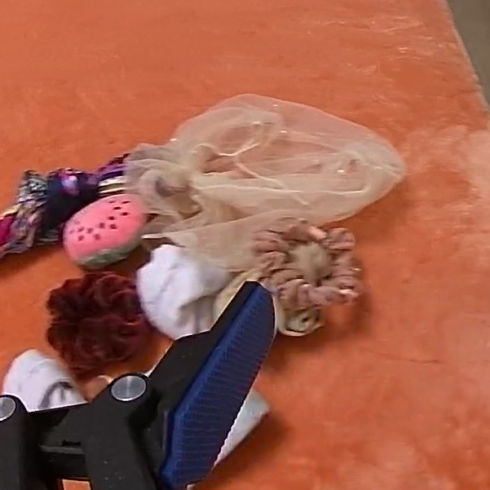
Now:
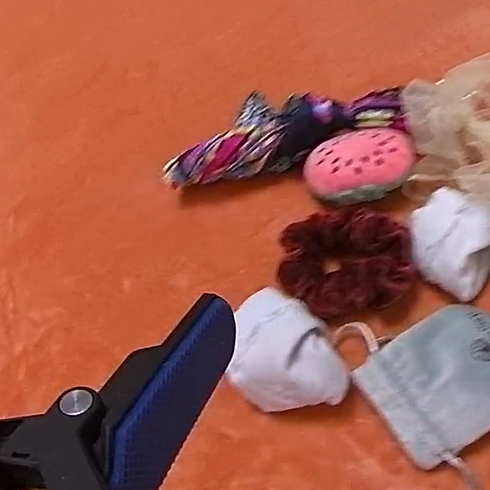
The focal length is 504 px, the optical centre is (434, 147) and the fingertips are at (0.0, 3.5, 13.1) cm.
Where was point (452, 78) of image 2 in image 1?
[182, 135]
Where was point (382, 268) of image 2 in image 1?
[113, 325]
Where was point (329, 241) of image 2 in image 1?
[80, 304]
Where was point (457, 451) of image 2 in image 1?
[190, 488]
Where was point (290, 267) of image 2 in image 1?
[52, 330]
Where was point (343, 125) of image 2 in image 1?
[90, 194]
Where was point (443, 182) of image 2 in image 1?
[165, 239]
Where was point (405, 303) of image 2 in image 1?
[145, 353]
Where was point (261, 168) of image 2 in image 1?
[32, 242]
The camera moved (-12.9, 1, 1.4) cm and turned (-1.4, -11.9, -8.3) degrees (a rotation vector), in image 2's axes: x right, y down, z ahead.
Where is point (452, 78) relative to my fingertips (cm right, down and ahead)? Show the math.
Same point in image 1: (182, 135)
Lens distortion: too large to triangulate
Estimated depth ≈ 37.2 cm
Right of the camera = (x - centre x) × depth / focal length = (452 - 434) × 37.2 / 504 = 1.3 cm
Down from the camera = (y - centre y) × depth / focal length = (78 - 147) × 37.2 / 504 = -5.1 cm
Offset = (right, down, depth) - fingertips = (1.3, -5.1, 37.2) - (0.0, 3.5, 13.1) = (1.3, -8.6, 24.1) cm
If I closed now, would that point be between the fingertips? no
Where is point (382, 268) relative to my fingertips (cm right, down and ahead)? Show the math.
Same point in image 1: (113, 325)
Lens distortion: too large to triangulate
Estimated depth ≈ 28.1 cm
Right of the camera ≈ -2.9 cm
Down from the camera ≈ 6.9 cm
Offset = (right, down, depth) - fingertips = (-2.9, 6.9, 28.1) - (0.0, 3.5, 13.1) = (-2.9, 3.4, 15.0) cm
If I closed now, would that point be between the fingertips? no
